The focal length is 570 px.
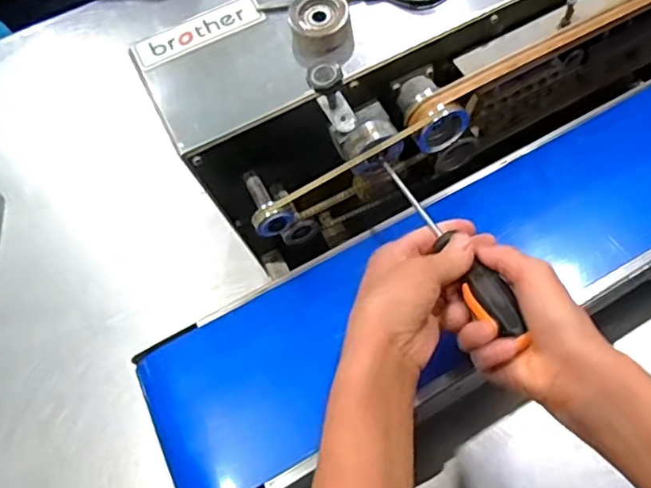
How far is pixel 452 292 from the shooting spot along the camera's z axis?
404 millimetres

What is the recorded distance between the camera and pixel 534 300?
34.7 cm

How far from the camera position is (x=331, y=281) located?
0.491 meters

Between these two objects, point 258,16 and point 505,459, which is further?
point 505,459

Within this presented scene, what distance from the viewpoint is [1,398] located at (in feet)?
2.246

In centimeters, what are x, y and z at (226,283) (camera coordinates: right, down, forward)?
(-11.5, 4.7, 72.4)

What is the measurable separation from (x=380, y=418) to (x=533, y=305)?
0.381 feet

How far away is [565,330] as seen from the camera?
13.03 inches

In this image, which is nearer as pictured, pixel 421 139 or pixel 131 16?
pixel 421 139

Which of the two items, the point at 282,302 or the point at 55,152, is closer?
the point at 282,302

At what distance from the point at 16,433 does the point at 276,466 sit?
0.353 m

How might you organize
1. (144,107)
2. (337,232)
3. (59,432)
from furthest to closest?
(144,107)
(59,432)
(337,232)

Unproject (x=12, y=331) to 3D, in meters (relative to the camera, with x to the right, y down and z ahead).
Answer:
(-0.351, 0.098, 0.721)

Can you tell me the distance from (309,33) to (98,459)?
1.567 ft

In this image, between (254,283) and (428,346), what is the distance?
38.0 centimetres

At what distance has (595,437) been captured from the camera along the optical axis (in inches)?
13.04

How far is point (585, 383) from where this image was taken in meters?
0.323

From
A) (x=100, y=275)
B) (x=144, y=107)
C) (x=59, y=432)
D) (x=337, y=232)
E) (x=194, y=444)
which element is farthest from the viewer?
(x=144, y=107)

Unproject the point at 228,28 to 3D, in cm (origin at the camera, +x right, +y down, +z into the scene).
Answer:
(-7.8, -18.0, 48.4)

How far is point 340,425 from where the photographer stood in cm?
33.2

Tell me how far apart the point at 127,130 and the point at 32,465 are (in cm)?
41.9

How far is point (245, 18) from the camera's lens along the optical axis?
1.594ft

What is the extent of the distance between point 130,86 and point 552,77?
59.3 cm
